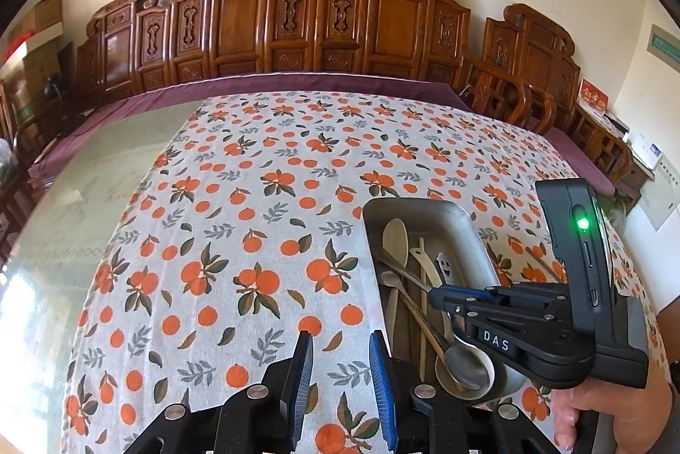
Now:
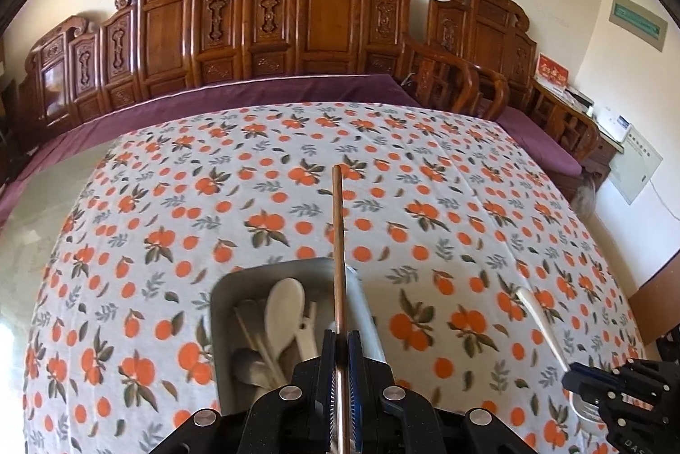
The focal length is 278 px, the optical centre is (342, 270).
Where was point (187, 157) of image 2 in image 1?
[291, 121]
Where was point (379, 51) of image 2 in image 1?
[440, 61]
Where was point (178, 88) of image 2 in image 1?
[249, 71]
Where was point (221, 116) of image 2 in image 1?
[315, 95]
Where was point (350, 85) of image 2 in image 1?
[414, 89]
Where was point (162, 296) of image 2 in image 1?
[287, 221]
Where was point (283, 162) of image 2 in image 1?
[383, 139]
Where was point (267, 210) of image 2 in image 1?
[378, 171]
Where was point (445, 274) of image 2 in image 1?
[516, 239]
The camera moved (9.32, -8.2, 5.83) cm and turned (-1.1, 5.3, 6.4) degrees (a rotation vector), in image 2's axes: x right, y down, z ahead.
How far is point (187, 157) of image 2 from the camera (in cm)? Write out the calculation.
In image 1: (291, 121)
Lens distortion: too large to triangulate
Depth ≈ 38.9 cm
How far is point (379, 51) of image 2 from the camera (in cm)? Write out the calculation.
In image 1: (440, 61)
Lens distortion: too large to triangulate
Depth ≈ 91.9 cm
